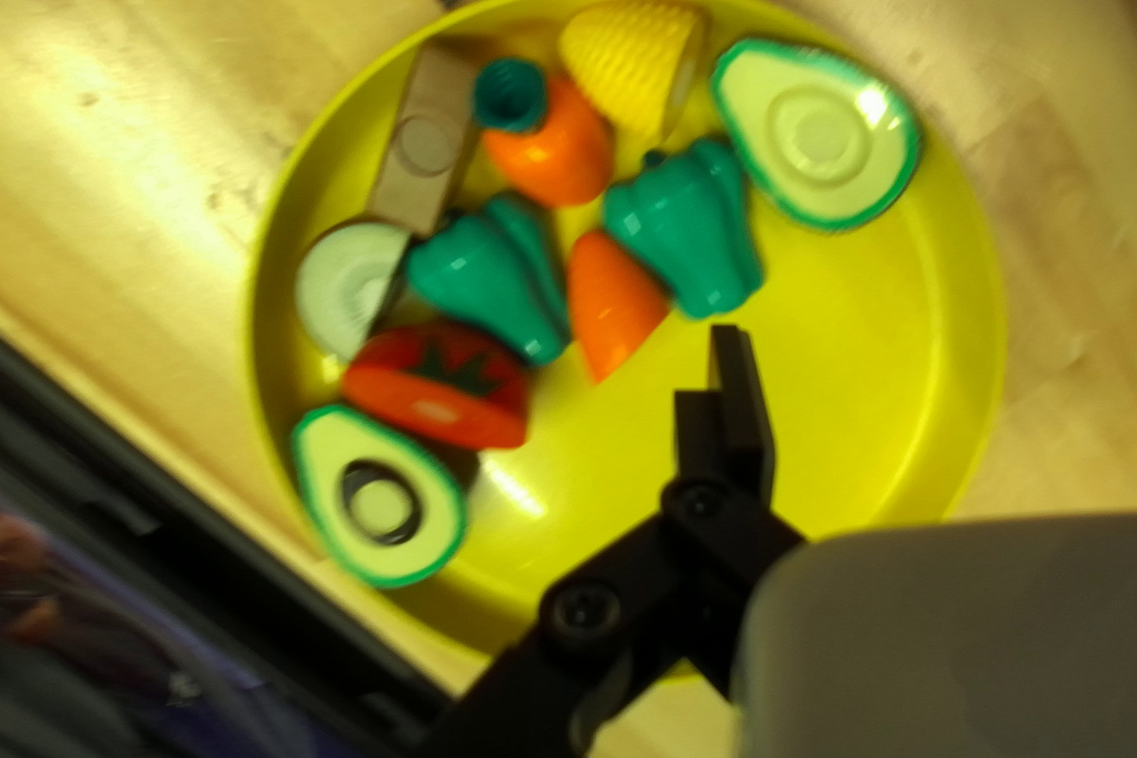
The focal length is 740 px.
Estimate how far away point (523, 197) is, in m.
0.24
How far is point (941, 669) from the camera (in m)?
0.06
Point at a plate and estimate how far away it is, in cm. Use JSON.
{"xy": [853, 380], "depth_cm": 27.7}
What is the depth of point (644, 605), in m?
0.09
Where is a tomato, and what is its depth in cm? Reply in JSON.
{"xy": [439, 385], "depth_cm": 22.0}
